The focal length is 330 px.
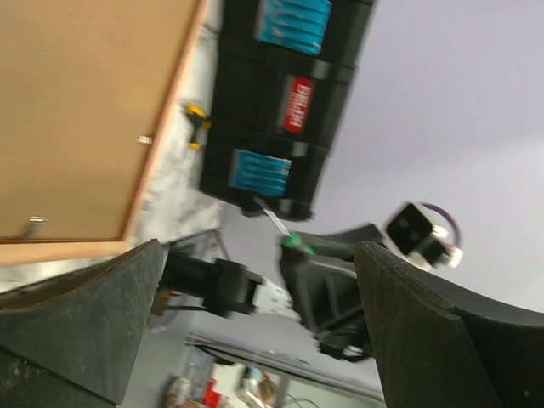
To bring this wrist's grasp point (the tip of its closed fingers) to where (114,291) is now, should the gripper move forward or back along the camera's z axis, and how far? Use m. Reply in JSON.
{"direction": "back", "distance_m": 0.046}

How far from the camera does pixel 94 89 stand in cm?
24.9

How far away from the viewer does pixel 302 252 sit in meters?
0.225

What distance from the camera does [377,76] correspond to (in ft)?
2.675

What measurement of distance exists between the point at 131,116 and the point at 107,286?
0.249 m

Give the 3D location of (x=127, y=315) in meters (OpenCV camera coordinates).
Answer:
(-0.050, 0.037, 0.113)

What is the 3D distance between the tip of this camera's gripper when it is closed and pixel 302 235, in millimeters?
94

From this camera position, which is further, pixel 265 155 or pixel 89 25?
pixel 265 155

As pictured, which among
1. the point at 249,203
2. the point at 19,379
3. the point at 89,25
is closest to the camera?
the point at 19,379

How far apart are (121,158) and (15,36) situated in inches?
5.49

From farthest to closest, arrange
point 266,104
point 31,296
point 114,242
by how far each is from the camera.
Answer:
point 266,104 > point 114,242 > point 31,296

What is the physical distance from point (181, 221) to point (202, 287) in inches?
4.58

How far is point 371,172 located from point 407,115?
163mm

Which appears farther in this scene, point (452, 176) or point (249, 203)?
point (452, 176)

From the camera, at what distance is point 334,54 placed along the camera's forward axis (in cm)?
45.5

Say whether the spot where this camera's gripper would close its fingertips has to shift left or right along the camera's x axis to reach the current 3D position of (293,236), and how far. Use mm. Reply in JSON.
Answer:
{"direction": "right", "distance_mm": 20}

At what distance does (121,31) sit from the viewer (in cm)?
25.9

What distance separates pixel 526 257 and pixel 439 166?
30.8cm

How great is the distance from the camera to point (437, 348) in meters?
0.077

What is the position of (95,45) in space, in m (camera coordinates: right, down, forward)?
(-0.129, -0.117, 0.237)

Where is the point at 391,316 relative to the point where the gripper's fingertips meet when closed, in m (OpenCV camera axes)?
(0.043, 0.016, -0.044)

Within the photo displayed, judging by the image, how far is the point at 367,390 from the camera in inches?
32.10

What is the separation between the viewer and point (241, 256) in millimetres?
875

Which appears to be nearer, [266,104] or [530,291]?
[266,104]

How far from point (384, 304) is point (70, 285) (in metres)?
0.097

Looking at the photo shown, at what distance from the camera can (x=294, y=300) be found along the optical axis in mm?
250

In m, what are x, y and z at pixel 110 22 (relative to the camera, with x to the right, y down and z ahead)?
(-0.122, -0.139, 0.246)
